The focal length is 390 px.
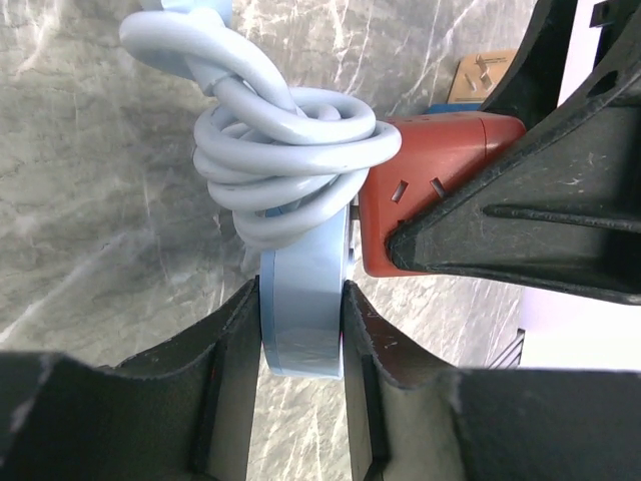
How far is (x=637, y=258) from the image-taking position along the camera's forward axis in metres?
0.112

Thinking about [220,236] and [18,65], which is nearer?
[18,65]

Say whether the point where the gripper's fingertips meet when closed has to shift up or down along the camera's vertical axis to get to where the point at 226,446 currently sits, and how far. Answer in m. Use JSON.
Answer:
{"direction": "down", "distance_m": 0.028}

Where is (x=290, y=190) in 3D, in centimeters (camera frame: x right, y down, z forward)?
(-0.8, -1.6, 11.8)

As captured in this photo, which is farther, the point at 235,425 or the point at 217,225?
the point at 217,225

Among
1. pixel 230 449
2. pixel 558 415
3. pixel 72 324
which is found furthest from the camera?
pixel 72 324

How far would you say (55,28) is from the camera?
13.9 cm

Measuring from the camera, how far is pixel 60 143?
0.483 feet

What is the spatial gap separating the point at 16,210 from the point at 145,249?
51 mm

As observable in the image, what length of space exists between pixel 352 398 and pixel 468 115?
103 mm

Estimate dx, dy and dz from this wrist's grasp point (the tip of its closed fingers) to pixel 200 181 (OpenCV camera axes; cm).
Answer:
(-5.2, -4.8, 4.4)

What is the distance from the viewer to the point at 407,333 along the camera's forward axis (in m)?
0.386

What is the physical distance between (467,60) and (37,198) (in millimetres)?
343

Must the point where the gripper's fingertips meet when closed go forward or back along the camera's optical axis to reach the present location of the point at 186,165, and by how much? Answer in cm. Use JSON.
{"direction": "forward", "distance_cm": 3.6}

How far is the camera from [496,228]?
11.7 centimetres

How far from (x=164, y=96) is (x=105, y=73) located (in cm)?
2.5

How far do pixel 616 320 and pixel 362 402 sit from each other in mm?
720

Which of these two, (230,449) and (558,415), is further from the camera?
(230,449)

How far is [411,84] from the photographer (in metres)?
0.304

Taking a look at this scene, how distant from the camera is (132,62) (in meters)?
0.159

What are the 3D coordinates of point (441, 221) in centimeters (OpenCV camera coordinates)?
(3.8, -0.6, 12.1)

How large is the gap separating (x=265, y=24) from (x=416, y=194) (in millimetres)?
131

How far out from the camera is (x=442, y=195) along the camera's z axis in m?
0.131

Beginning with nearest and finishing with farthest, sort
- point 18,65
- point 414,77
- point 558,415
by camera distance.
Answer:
point 558,415
point 18,65
point 414,77

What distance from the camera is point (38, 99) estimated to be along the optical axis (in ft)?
0.458

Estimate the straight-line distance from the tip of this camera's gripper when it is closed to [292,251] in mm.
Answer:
21

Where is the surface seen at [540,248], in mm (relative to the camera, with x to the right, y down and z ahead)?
(67, 2, 118)
